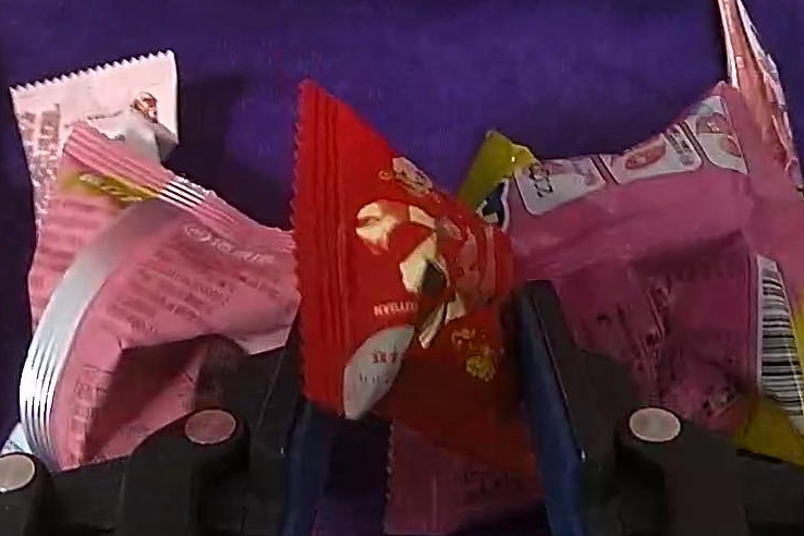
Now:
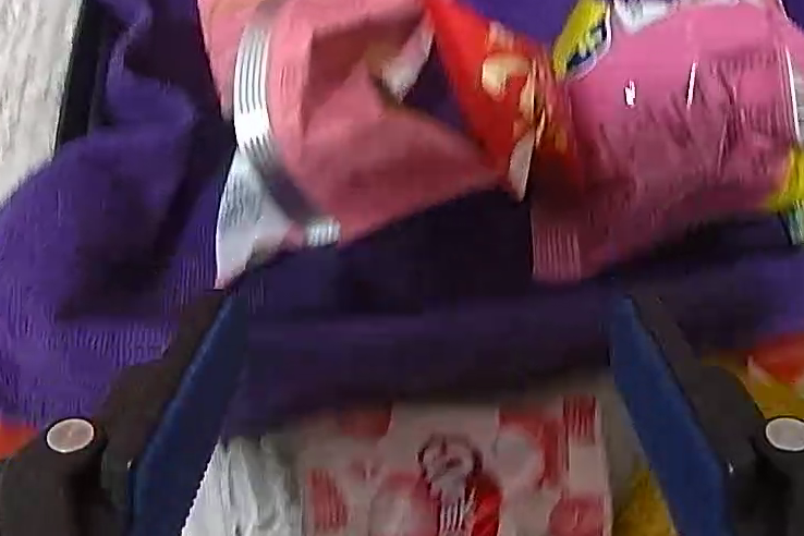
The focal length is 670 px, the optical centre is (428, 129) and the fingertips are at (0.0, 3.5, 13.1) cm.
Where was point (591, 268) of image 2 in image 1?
[460, 522]
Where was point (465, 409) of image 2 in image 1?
out of view
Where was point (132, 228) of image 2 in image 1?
out of view
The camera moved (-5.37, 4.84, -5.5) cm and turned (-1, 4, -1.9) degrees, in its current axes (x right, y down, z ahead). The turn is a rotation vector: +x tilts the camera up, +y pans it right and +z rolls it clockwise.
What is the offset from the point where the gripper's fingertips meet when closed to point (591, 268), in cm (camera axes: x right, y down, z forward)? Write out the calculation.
In image 1: (460, 522)
Lens distortion: too large to triangulate
Depth ≈ 19.5 cm
Right of the camera ≈ 4.9 cm
Down from the camera ≈ 4.2 cm
Offset = (right, down, depth) − fingertips = (4.9, 4.2, 19.5) − (0.0, 3.5, 13.1) = (4.9, 0.7, 6.4) cm
Would the fingertips close on that exact spot? no
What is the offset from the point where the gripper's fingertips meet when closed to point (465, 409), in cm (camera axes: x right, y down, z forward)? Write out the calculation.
In image 1: out of view, so can't triangulate
Depth ≈ 15.5 cm
Right of the camera ≈ 0.9 cm
Down from the camera ≈ 6.9 cm
Offset = (right, down, depth) − fingertips = (0.9, 6.9, 15.5) − (0.0, 3.5, 13.1) = (0.9, 3.4, 2.4) cm
Would the fingertips close on that exact spot? no
